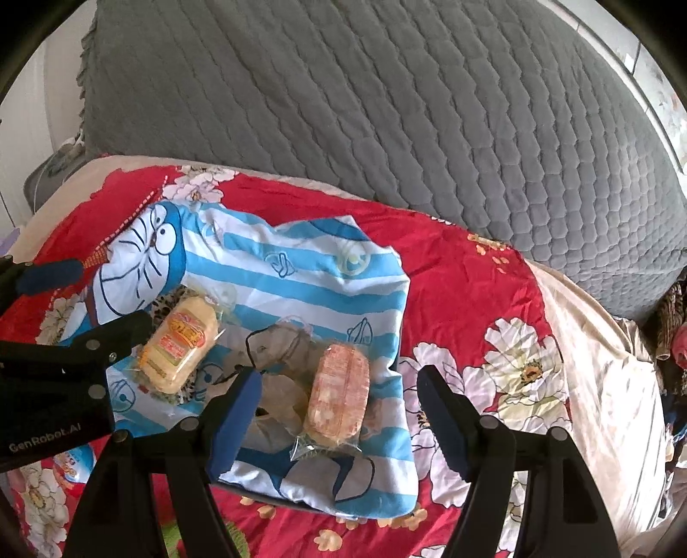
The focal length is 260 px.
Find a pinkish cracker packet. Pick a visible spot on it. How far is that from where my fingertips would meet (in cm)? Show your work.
Where the fingertips would meet: pixel (342, 373), depth ~ 12.9 cm
Pinkish cracker packet: pixel (339, 395), depth ~ 16.7 cm
Ahead = object depth - fingertip depth = 16.7 - 12.9 = 3.8 cm
Right of the fingertips ~ -0.2 cm
Down from the fingertips ~ 2.6 cm
Total distance = sqrt(ahead**2 + right**2 + down**2) = sqrt(3.8**2 + (-0.2)**2 + 2.6**2) = 4.6 cm
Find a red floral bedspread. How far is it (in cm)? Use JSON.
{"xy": [472, 300], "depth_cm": 29.5}
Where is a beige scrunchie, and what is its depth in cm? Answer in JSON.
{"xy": [279, 347], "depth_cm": 19.6}
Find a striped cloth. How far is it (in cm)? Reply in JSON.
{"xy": [300, 265], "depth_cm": 25.3}
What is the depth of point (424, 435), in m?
0.200
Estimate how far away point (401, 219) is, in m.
0.350
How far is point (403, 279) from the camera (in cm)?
24.2
